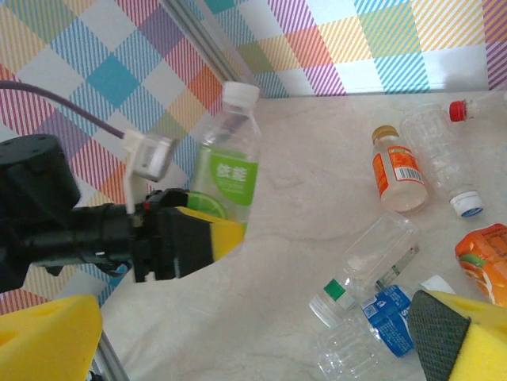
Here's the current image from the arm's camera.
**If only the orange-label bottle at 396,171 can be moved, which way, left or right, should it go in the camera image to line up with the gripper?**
Left.

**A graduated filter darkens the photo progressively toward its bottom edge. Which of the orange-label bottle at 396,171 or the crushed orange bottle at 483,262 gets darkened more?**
The crushed orange bottle.

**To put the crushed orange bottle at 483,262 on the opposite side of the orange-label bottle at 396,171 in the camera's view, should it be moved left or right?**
Left.

